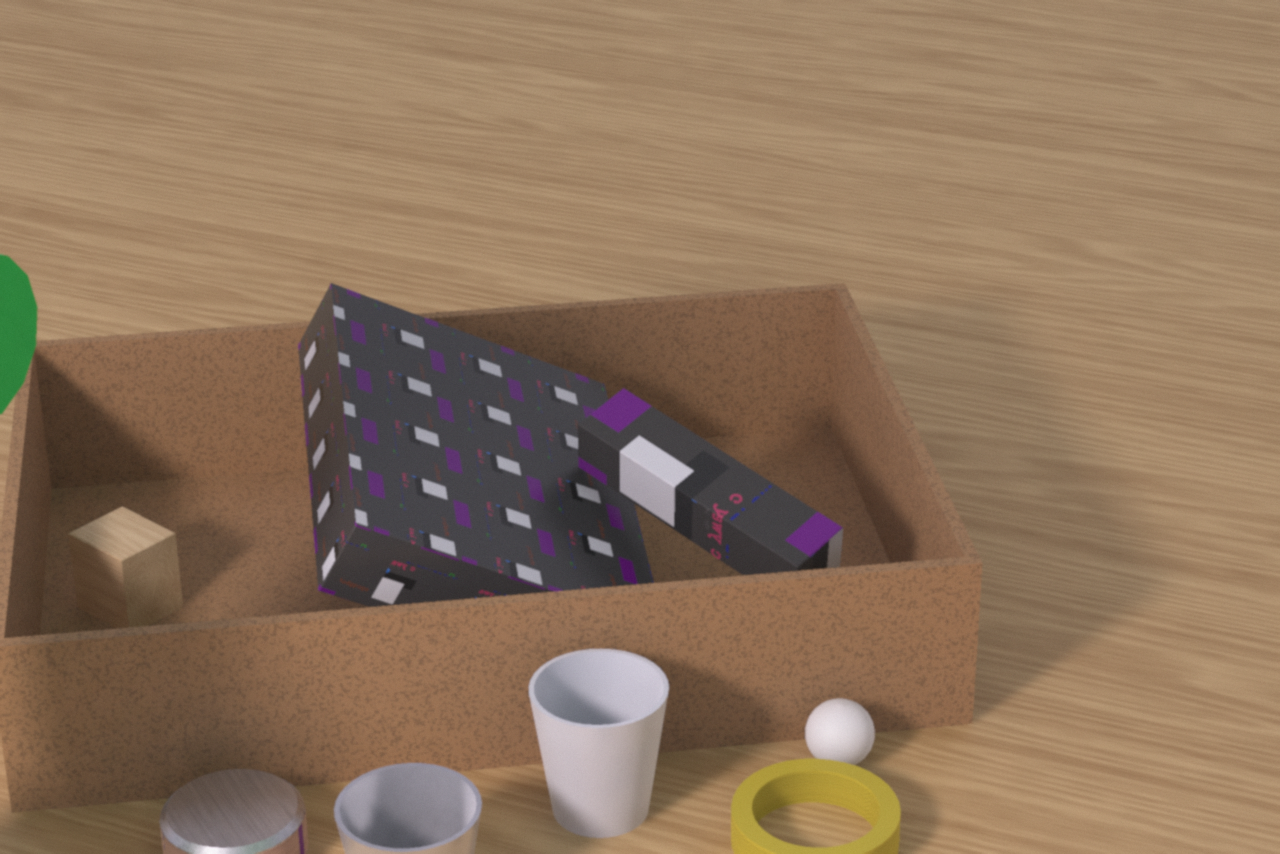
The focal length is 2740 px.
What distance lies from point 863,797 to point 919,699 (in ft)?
0.331

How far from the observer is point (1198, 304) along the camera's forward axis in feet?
7.428

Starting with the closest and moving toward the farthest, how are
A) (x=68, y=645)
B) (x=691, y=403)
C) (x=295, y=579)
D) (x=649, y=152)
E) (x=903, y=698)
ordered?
(x=68, y=645)
(x=903, y=698)
(x=295, y=579)
(x=691, y=403)
(x=649, y=152)

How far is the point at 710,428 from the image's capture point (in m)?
2.062

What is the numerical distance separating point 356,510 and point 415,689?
0.116 meters

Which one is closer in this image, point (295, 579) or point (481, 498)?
point (481, 498)

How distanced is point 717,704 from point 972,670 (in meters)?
0.163

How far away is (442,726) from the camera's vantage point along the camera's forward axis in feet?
5.517

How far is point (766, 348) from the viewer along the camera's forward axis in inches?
80.15

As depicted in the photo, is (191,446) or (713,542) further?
(191,446)

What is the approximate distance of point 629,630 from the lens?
5.472 feet

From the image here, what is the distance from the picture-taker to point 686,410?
2051mm

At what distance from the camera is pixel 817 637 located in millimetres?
1691

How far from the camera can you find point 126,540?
182.3 centimetres

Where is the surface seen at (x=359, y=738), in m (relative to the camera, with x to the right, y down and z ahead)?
(-0.172, 0.191, 1.677)

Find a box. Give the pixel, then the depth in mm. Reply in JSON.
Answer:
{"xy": [450, 465], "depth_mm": 1746}

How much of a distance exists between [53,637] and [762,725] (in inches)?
17.30

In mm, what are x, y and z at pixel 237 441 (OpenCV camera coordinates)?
(-295, 11, 2008)
